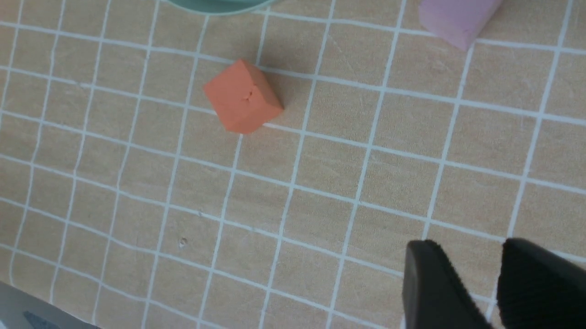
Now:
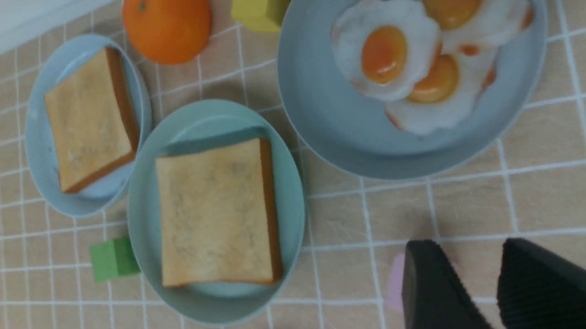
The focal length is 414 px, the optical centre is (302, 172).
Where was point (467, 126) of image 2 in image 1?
out of view
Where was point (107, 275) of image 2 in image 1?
out of view
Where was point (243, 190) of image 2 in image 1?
out of view
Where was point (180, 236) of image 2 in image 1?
out of view
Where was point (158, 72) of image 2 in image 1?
out of view
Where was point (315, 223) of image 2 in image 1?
out of view
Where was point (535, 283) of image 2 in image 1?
on the gripper
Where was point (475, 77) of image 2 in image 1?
out of view
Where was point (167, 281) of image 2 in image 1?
out of view
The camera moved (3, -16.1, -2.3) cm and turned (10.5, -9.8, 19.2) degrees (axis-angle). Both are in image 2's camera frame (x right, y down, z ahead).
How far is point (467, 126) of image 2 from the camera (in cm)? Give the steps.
Match in image 1: out of view, so can't triangulate
Depth ≈ 27.9 cm
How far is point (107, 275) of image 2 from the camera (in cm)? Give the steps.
Match in image 1: out of view, so can't triangulate
Depth ≈ 39.1 cm
